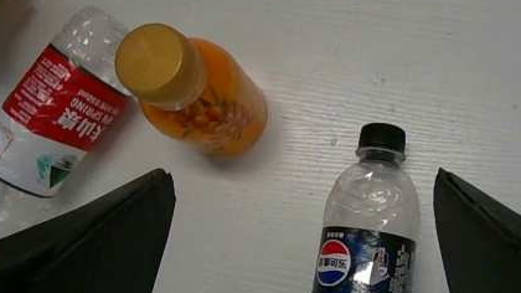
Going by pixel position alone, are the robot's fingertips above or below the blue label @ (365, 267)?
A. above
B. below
A. above
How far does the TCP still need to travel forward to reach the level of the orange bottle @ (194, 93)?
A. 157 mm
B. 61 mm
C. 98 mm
C. 98 mm
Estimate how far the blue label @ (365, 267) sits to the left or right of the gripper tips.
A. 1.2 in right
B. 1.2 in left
A. 1.2 in right
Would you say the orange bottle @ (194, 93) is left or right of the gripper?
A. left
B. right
A. left
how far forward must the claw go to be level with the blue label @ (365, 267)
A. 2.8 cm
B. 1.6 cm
A. 2.8 cm
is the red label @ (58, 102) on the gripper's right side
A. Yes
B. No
B. No
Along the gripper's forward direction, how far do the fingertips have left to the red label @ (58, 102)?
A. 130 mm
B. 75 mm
A. 130 mm
